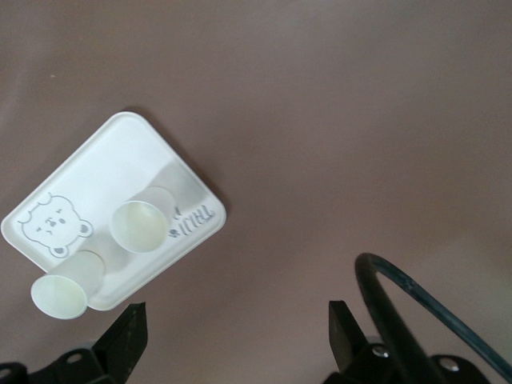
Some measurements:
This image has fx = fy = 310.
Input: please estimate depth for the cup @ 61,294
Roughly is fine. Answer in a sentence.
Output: It's roughly 42 cm from the lens.
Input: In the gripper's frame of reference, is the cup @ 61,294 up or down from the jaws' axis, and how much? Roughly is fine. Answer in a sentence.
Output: Move the gripper 11 cm down.
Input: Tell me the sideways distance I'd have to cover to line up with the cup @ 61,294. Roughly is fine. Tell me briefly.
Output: Best guess: 26 cm left.
